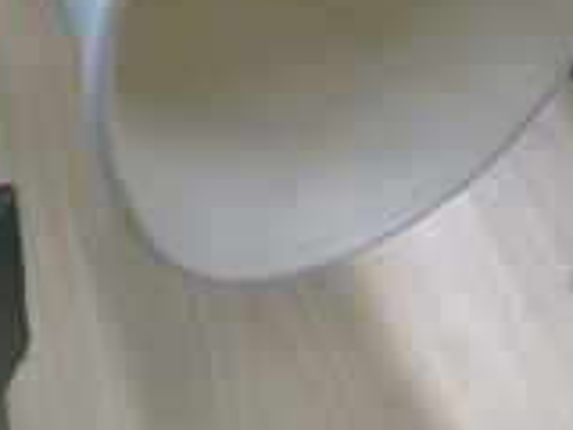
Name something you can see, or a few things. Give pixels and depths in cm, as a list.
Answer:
- cup (356, 19): 12.7 cm

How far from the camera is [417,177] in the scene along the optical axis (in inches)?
4.57

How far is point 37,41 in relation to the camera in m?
0.270

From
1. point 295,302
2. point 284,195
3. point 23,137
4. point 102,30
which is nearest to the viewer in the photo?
point 102,30

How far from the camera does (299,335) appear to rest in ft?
0.660

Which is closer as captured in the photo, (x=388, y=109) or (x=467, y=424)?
(x=388, y=109)

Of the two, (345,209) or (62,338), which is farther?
(62,338)

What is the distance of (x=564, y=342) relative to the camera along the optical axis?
0.189 metres

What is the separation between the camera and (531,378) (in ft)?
0.611

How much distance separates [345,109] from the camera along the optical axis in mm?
124

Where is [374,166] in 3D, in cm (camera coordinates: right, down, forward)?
(1.3, -0.7, 11.8)

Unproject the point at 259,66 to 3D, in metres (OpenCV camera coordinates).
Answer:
(-0.005, -0.025, 0.128)

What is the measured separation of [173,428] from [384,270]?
0.067m

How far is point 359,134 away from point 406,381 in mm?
89

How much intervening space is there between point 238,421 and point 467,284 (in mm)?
67

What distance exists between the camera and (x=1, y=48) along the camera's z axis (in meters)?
0.272

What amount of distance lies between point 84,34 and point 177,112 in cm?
5.0

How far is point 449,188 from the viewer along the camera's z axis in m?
0.115
